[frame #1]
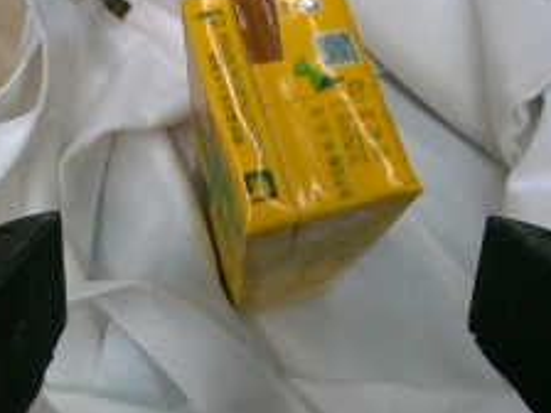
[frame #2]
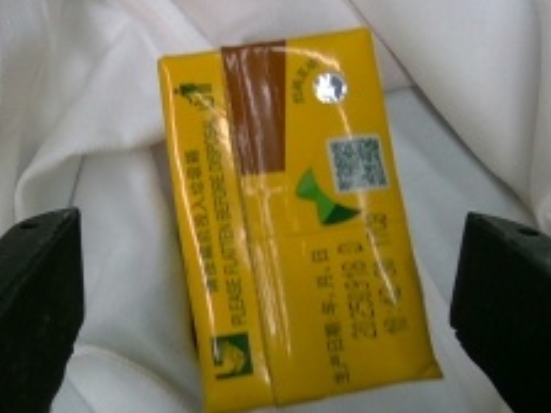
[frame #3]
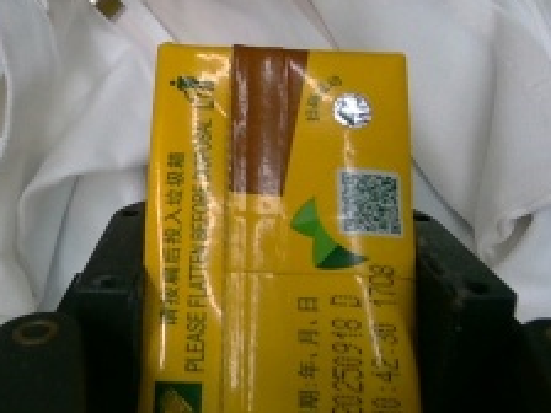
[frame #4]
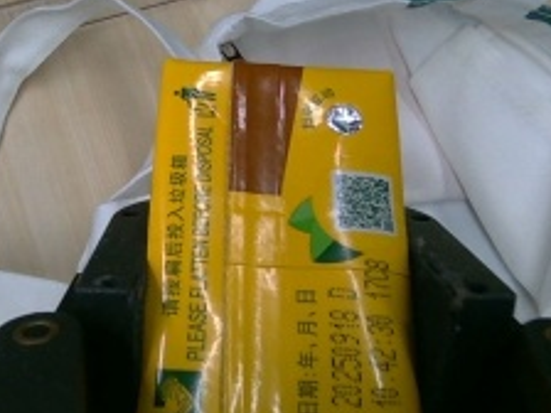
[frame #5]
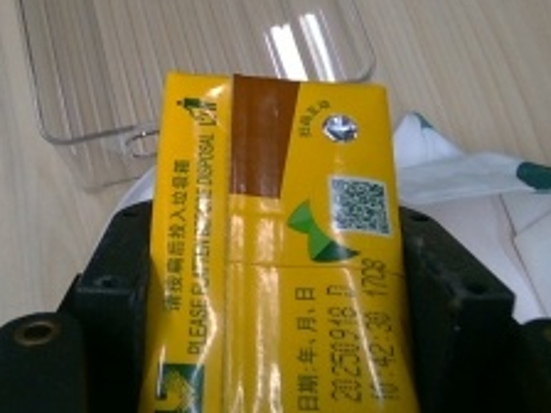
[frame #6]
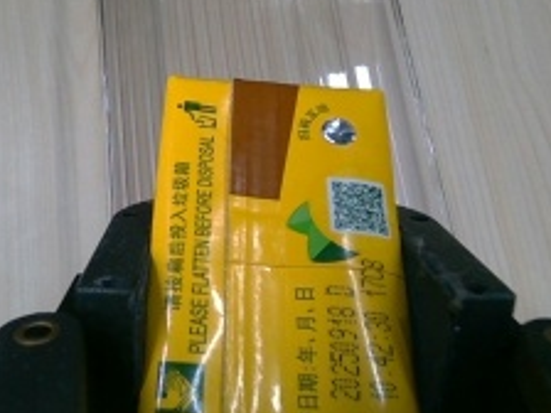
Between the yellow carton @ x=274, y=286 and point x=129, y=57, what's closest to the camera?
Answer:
The yellow carton @ x=274, y=286
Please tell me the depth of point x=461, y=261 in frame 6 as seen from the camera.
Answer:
80 mm
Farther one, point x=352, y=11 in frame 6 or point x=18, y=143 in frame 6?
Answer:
Point x=352, y=11 in frame 6
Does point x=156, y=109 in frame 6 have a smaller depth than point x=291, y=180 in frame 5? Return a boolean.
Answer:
False
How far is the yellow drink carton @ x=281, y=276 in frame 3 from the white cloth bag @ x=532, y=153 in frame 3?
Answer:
146 mm
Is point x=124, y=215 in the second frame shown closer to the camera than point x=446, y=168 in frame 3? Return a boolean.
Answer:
True
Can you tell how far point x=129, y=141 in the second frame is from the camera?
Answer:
163 mm
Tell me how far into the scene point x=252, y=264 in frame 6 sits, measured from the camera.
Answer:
82 mm
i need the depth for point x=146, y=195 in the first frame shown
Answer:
205 mm
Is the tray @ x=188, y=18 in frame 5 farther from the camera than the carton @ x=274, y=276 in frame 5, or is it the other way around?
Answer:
The tray
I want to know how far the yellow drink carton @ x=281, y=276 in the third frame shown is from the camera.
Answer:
80 mm
